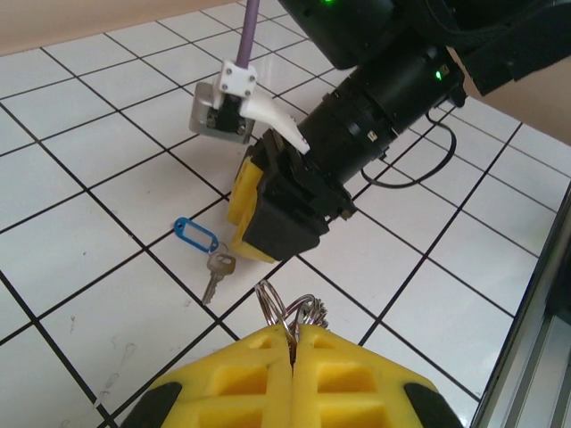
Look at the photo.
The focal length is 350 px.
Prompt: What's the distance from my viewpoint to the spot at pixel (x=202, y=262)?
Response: It's about 327 mm away.

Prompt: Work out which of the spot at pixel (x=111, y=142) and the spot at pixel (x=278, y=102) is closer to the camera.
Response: The spot at pixel (x=111, y=142), by the look of it.

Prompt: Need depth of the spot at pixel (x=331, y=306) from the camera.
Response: It's roughly 318 mm from the lens.

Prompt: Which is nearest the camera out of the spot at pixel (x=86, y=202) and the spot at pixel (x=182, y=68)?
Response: The spot at pixel (x=86, y=202) is the nearer one.

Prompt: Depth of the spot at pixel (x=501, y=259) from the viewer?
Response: Around 384 mm.

